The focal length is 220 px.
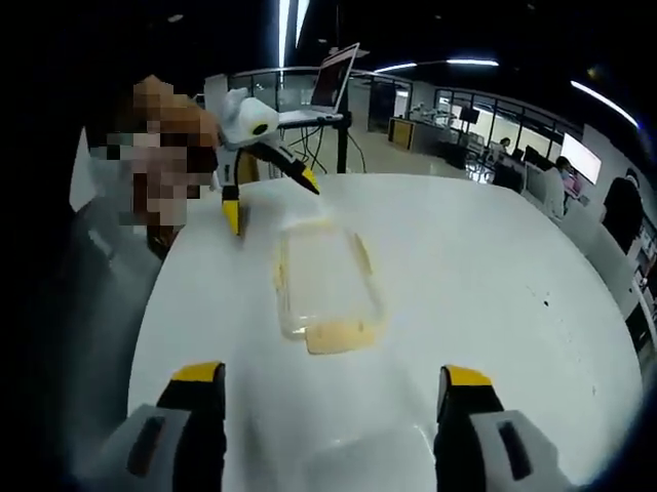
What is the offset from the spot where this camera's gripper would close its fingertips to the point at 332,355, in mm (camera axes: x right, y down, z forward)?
(-9, 29, 60)

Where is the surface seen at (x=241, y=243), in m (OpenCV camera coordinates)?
(-0.131, -0.030, 0.307)

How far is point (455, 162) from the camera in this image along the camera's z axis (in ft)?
12.154

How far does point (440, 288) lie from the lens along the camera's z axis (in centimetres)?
25.0

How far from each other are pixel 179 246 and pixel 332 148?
3.702m

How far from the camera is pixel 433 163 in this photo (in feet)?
11.739

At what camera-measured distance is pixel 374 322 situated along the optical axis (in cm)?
21.3

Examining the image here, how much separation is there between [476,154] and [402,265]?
517.2 centimetres

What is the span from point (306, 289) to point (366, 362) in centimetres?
10.6

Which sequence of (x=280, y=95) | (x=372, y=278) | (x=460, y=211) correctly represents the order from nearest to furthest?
(x=372, y=278) < (x=460, y=211) < (x=280, y=95)

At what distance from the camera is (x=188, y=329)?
19.4 cm

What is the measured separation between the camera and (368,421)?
0.140 m

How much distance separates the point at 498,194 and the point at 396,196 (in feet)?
1.662

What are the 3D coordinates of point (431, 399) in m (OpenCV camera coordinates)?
(0.092, 0.121, 0.150)

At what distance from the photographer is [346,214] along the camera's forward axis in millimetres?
375

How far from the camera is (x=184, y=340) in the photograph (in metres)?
0.183

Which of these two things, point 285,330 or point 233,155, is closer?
point 285,330

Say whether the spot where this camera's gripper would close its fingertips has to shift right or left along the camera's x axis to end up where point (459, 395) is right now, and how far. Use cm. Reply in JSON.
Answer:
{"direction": "right", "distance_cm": 4.6}

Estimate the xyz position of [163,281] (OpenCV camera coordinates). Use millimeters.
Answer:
(-234, 25, 242)

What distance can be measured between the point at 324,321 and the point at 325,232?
0.520 feet

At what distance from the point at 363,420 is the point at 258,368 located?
103 mm

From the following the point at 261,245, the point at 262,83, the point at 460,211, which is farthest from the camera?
the point at 262,83

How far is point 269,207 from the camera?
15.41 inches

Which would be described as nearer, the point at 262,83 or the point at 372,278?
the point at 372,278

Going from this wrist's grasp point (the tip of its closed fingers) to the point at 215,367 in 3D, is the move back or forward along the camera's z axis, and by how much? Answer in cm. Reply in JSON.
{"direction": "back", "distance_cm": 4.1}

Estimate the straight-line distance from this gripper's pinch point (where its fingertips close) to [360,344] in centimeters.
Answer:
7.3

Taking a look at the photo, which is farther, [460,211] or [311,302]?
[460,211]
